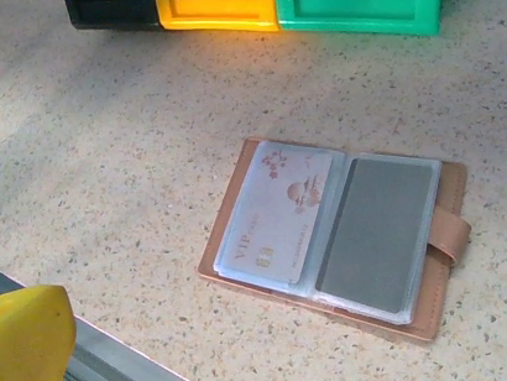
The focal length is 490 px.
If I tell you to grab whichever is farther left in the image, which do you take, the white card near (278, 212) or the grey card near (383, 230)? the white card
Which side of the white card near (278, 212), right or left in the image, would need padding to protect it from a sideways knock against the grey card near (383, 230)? right
